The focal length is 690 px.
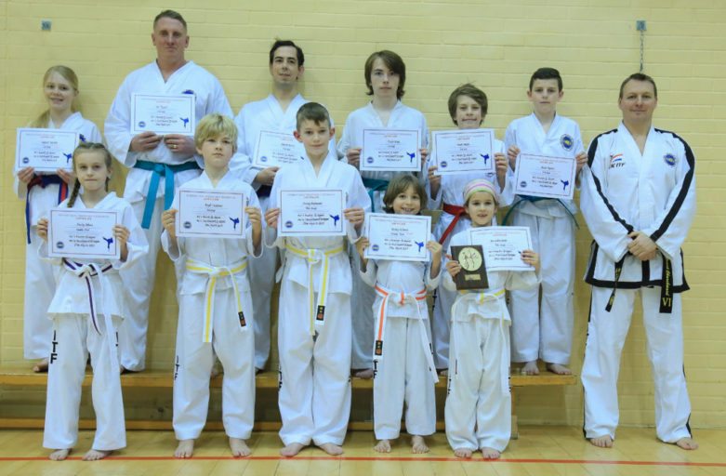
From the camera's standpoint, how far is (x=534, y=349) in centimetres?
473

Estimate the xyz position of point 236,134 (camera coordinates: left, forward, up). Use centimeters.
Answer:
(78, 428, 64)

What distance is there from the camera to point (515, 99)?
17.2 ft

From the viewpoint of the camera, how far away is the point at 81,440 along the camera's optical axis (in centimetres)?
447

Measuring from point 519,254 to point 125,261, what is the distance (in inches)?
91.5

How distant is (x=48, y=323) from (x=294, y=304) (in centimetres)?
187

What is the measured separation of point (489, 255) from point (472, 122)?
1.04 m

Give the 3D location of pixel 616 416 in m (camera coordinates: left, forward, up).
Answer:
(-1.68, 4.59, -1.18)

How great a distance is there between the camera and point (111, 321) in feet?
13.2

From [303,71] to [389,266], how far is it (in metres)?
1.81

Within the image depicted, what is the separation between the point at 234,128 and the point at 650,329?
9.86 feet

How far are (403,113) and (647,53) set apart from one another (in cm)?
200

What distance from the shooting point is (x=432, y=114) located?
525 centimetres

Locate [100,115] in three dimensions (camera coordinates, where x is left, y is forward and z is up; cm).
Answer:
(196, 518, 91)

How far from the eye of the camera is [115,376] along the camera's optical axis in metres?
4.05

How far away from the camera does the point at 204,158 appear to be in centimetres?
425

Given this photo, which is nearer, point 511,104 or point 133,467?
point 133,467

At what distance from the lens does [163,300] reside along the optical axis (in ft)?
17.0

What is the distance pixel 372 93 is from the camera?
5.01 metres

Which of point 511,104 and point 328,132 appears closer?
point 328,132

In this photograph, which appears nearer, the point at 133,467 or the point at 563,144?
the point at 133,467
